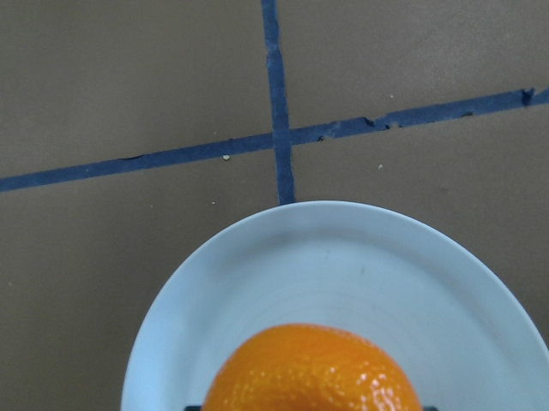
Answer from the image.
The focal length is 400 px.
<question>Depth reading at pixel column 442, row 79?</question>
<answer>approximately 21.1 cm</answer>
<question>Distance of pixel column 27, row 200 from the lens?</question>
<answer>approximately 25.7 cm</answer>
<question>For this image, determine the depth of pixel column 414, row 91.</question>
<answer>approximately 21.3 cm</answer>
